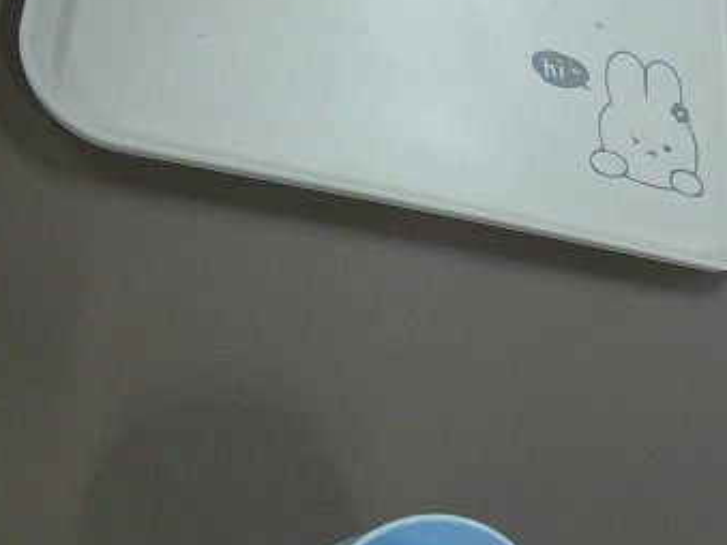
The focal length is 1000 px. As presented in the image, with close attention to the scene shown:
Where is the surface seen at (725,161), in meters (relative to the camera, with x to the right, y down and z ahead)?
(0.164, -0.050, 0.435)

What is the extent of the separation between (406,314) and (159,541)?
109 millimetres

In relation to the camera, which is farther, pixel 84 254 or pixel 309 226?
pixel 309 226

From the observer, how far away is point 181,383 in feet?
1.056

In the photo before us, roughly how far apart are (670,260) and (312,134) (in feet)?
0.510

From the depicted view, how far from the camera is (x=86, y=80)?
1.091 ft

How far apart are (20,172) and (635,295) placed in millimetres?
232

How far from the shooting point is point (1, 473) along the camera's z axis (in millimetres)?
298

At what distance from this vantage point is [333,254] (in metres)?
0.352

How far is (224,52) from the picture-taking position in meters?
0.354

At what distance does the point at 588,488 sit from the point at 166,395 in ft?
0.514

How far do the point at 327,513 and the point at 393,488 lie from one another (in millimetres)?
24

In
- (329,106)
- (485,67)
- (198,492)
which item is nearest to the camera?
(198,492)

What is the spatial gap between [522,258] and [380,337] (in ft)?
0.225

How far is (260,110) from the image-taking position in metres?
0.353

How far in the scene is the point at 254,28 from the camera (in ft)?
1.183

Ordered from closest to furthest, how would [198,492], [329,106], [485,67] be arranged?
[198,492], [329,106], [485,67]

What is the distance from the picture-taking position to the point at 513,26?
407 mm

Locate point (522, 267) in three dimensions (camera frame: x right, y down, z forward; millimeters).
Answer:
(61, -2, 380)

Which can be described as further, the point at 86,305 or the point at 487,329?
the point at 487,329

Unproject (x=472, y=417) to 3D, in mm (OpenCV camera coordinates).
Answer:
(39, 52, 357)

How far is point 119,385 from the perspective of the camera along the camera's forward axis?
0.315 metres

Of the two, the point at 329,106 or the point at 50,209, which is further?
the point at 329,106
